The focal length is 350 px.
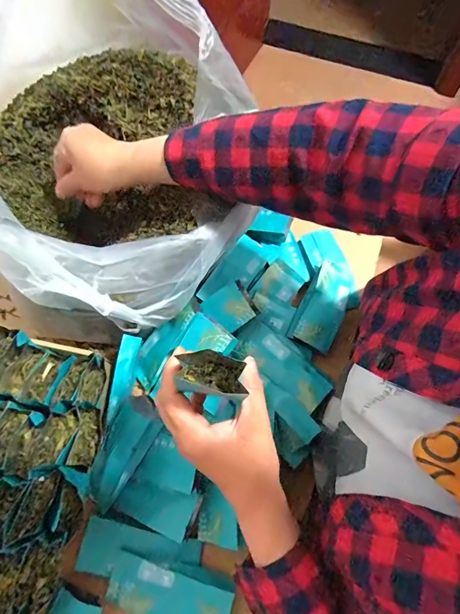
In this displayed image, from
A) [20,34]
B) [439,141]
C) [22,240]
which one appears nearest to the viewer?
[439,141]

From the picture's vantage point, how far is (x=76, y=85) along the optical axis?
1.422 feet

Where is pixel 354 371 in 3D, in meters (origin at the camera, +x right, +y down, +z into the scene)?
(0.114, 0.059, 0.320)

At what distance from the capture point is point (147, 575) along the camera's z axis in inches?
14.92

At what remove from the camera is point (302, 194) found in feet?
1.07

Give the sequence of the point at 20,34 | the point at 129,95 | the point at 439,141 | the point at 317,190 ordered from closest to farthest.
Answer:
1. the point at 439,141
2. the point at 317,190
3. the point at 129,95
4. the point at 20,34

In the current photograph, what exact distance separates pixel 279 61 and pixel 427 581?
182.2 centimetres

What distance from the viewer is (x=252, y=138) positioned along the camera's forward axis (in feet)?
1.02

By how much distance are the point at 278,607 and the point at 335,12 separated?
1.85m

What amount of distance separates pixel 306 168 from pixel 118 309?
0.833 ft

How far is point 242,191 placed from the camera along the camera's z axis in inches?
13.58

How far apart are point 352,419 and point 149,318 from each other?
0.825 feet

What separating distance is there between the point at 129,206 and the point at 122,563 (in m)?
0.44

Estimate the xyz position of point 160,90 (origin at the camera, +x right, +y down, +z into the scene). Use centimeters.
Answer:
(-8.8, -27.6, 44.8)

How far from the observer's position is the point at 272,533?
0.28 m

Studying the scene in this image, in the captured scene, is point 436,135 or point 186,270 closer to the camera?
point 436,135

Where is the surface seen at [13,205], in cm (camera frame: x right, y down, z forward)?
(-28.7, -13.5, 46.5)

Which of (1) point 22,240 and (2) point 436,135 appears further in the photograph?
(1) point 22,240

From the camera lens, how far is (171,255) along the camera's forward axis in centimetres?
40.0

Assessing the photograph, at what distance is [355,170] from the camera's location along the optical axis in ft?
0.94

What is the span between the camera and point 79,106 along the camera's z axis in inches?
17.53

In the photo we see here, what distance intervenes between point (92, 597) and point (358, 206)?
1.585 feet

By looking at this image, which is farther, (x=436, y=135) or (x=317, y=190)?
(x=317, y=190)
